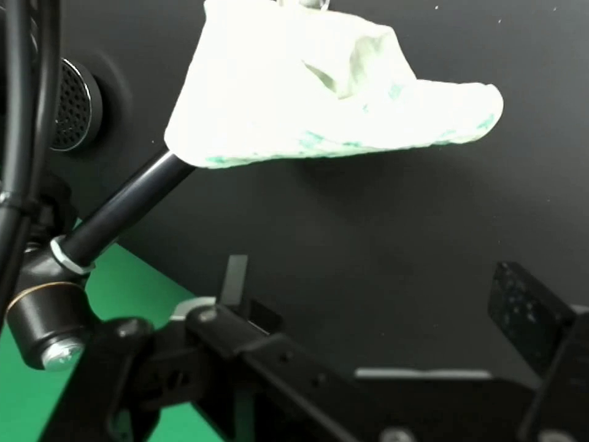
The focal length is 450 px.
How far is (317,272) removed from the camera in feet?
1.406

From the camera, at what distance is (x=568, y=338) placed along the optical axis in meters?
0.102

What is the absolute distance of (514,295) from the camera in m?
0.145

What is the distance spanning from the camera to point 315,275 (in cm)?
43.0

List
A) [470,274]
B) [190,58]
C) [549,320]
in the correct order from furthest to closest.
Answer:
[190,58], [470,274], [549,320]

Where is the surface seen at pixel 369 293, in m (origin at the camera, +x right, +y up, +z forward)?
(0.069, -0.067, 0.416)

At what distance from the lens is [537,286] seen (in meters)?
0.137

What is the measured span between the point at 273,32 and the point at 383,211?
0.723 feet

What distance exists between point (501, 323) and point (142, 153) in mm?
394

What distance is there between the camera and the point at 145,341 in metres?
0.103

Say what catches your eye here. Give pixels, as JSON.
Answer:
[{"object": "cloth", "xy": [286, 85]}]

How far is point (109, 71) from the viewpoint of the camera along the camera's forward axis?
1.467 feet

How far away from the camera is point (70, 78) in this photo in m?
0.426

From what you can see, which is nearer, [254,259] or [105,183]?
[254,259]

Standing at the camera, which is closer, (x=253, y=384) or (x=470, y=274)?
(x=253, y=384)

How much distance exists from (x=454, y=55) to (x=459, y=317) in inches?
8.54

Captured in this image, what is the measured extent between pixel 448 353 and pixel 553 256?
0.400 feet

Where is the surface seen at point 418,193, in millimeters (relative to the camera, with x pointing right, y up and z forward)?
(104, 23, 379)
